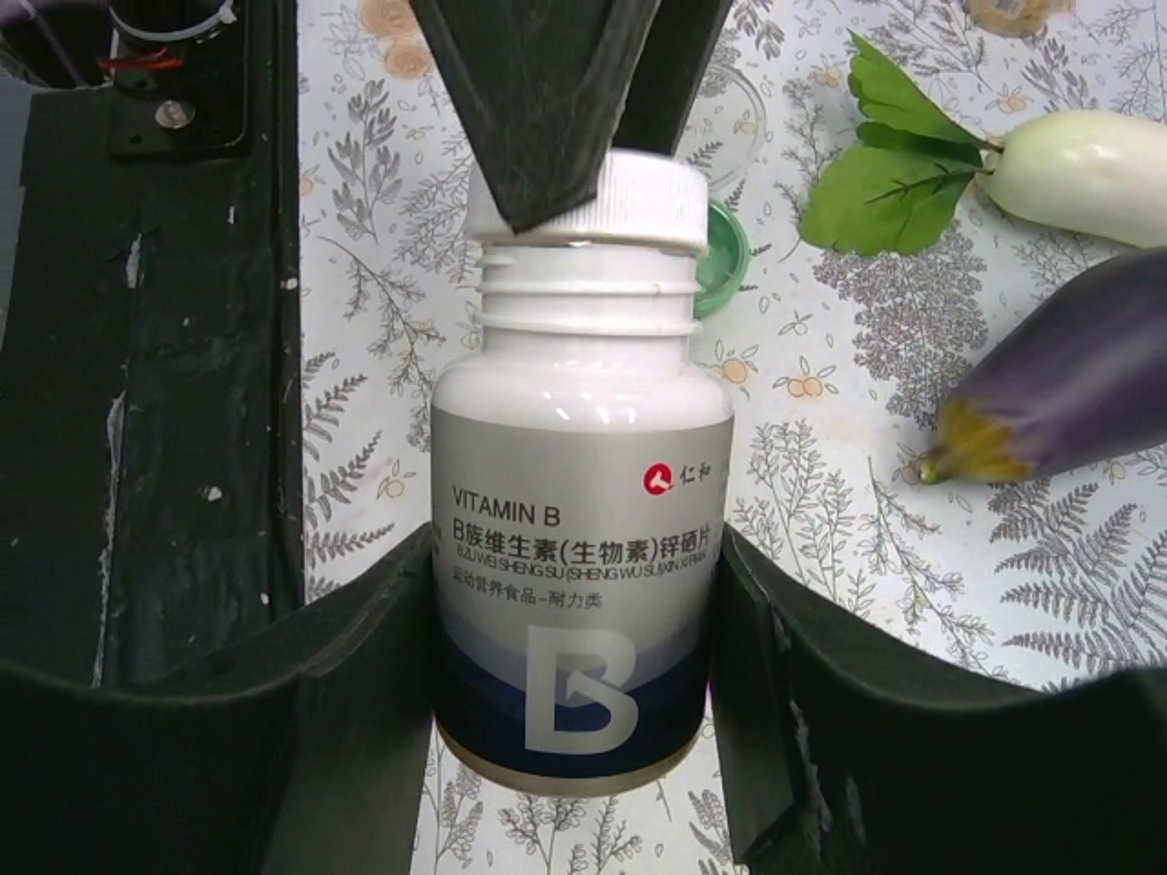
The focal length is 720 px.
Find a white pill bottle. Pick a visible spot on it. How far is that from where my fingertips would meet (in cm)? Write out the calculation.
Where the fingertips would meet: pixel (577, 538), depth ≈ 14.9 cm
White pill bottle: pixel (580, 432), depth ≈ 9.7 cm
Ahead = object depth - fingertip depth = 9.7 - 14.9 = -5.2 cm
Right of the fingertips ≈ 0.1 cm
Down from the fingertips ≈ -2.1 cm
Distance = √(ahead² + right² + down²) = √((-5.2)² + 0.1² + (-2.1)²) = 5.6 cm
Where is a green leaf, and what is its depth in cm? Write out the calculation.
Pixel: (877, 201)
Edges: (812, 191), (953, 215)
Apparent size = √((953 - 812)² + (215 - 191)²) = 143 px
Physical size ≈ 7.4 cm
Distance = focal length · physical size / apparent size = 720 · 7.4 / 143 = 37.3 cm
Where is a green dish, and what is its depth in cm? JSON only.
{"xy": [722, 268], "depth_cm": 34.1}
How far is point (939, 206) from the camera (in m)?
0.367
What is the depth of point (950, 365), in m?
0.339
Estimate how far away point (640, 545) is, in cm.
10.3
